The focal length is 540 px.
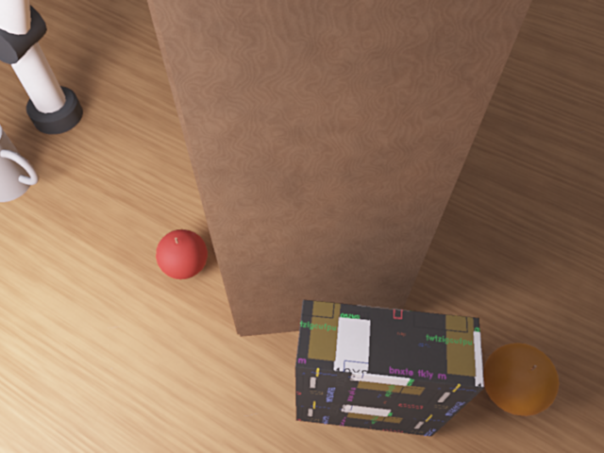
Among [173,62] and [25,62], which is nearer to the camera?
[173,62]

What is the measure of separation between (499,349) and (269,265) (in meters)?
0.285

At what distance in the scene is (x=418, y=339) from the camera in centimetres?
45.5

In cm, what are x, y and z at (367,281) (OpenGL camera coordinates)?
(6.8, -5.8, -56.7)

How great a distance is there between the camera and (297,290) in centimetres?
56.7

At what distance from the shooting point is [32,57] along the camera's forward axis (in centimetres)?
72.9

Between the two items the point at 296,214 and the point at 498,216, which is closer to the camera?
the point at 296,214

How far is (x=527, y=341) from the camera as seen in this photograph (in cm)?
66.4

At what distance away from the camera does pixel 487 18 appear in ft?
0.970

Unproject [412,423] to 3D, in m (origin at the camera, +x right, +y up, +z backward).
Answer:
(0.114, -0.203, -0.561)

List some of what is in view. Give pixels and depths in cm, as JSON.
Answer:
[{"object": "box", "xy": [385, 367], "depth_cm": 44.2}]

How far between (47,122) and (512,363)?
2.325 feet

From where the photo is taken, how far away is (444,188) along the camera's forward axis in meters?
0.433

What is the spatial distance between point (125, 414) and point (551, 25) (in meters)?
0.929

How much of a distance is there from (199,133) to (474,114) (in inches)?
7.13

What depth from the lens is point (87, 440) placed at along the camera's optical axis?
601mm

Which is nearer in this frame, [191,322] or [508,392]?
[508,392]

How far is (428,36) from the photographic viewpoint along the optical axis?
0.990ft
